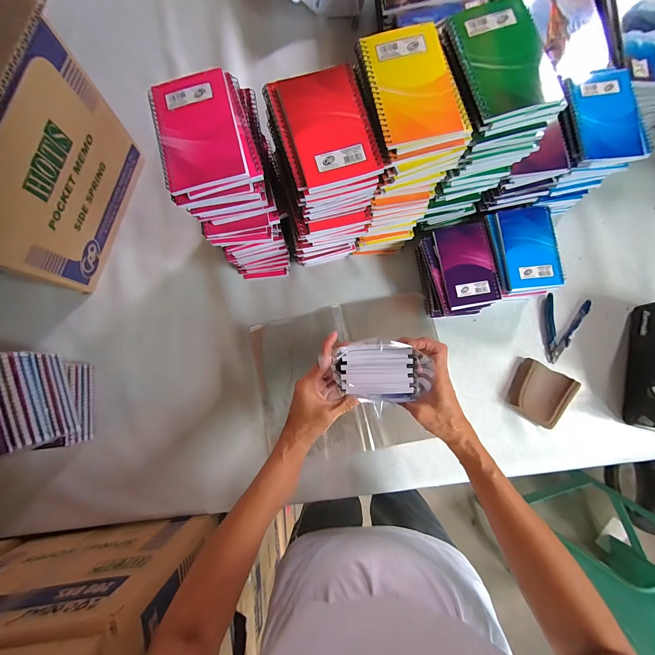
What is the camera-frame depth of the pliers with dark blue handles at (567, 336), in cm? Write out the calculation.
Edges: (551, 293), (551, 364)
Physical span across the view ≈ 12.1 cm
Apparent span = 364 − 293 = 71 px
Focal length ≈ 290 px
Distance from the camera = focal length × physical span ÷ apparent span = 290 × 12.1 ÷ 71 = 49.4 cm
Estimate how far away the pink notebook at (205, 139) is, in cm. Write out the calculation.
Edges: (185, 76), (209, 187)
Physical span across the view ≈ 12.1 cm
Apparent span = √((209 − 185)² + (187 − 76)²) = 114 px
Distance from the camera = focal length × physical span ÷ apparent span = 290 × 12.1 ÷ 114 = 30.8 cm
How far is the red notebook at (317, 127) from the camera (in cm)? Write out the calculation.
Edges: (309, 73), (341, 182)
Physical span across the view ≈ 12.0 cm
Apparent span = √((341 − 309)² + (182 − 73)²) = 114 px
Distance from the camera = focal length × physical span ÷ apparent span = 290 × 12.0 ÷ 114 = 30.5 cm
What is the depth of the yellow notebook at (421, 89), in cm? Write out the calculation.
Edges: (395, 29), (430, 146)
Physical span across the view ≈ 12.6 cm
Apparent span = √((430 − 395)² + (146 − 29)²) = 122 px
Distance from the camera = focal length × physical span ÷ apparent span = 290 × 12.6 ÷ 122 = 30.0 cm
